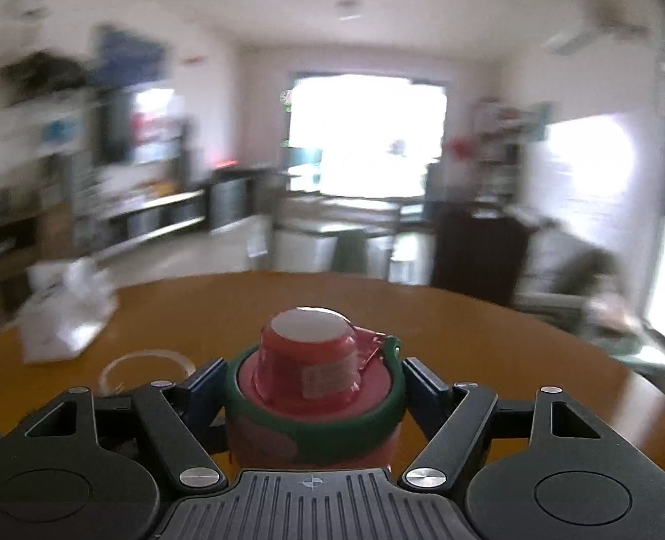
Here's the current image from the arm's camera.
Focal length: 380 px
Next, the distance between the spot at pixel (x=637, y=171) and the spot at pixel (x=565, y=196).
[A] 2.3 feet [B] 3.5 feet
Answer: B
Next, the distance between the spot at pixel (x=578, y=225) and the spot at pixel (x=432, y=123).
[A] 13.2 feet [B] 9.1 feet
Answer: B
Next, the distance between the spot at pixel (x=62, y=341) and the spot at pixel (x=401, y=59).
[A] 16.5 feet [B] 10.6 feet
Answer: A
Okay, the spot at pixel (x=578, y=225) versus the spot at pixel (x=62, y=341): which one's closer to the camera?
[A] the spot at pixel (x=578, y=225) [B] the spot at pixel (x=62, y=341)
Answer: B
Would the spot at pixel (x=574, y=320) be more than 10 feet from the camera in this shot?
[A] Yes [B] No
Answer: B
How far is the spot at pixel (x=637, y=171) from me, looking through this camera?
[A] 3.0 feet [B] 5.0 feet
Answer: B
